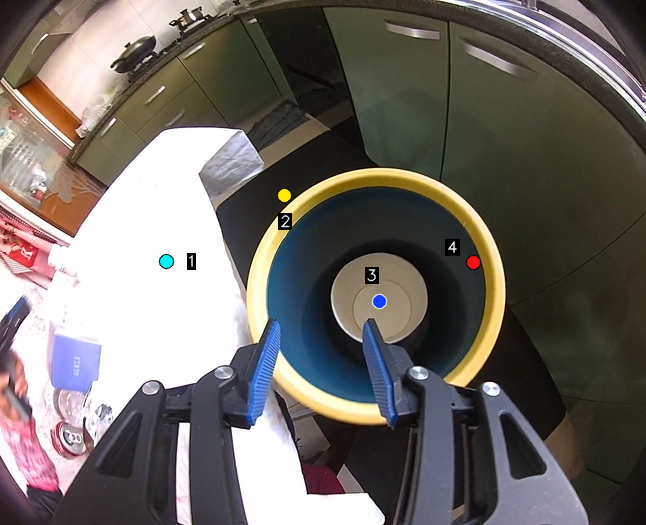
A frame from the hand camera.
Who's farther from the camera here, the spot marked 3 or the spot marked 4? The spot marked 3 is further away.
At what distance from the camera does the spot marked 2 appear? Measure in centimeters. About 111.7 cm from the camera.
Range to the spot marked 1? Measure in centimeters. Estimated at 22.4 cm.
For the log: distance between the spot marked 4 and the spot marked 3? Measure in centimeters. ~15.1 cm
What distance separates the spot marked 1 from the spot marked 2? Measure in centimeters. The distance is about 94.8 cm.
